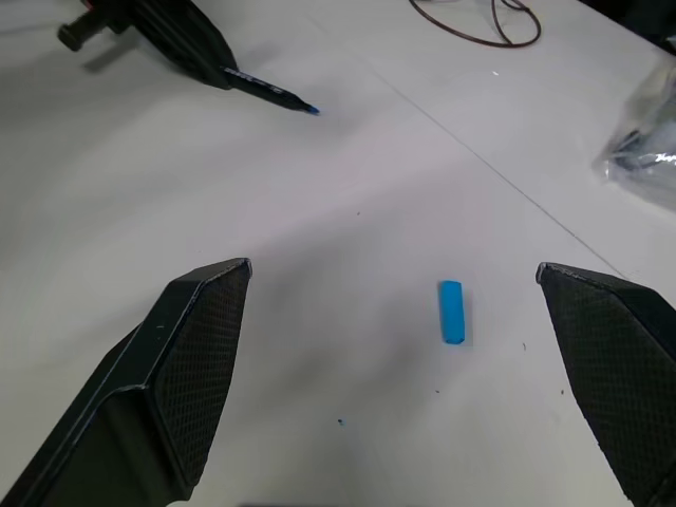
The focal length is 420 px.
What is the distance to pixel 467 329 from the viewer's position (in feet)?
0.726

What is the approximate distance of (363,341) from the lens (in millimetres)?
203

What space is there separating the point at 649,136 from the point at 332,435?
1.147 ft

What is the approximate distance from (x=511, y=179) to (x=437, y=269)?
0.126 metres

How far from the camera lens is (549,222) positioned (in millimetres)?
297

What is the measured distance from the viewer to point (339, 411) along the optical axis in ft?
0.585

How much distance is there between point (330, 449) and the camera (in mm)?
167

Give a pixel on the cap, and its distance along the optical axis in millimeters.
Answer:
(451, 311), 221 millimeters

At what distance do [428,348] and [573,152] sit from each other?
257 mm

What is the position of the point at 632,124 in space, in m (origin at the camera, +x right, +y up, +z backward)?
(0.280, 0.121, -0.385)

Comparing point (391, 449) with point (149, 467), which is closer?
point (149, 467)

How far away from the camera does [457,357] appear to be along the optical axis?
0.687ft

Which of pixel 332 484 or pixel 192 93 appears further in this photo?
pixel 192 93

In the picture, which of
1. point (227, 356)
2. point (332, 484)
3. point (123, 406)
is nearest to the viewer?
point (123, 406)

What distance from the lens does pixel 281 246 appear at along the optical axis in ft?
0.749

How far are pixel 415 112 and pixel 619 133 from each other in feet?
0.637

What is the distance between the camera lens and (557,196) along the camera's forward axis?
31.7 centimetres

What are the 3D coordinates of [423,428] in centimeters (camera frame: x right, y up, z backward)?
(4.0, -7.7, -18.3)
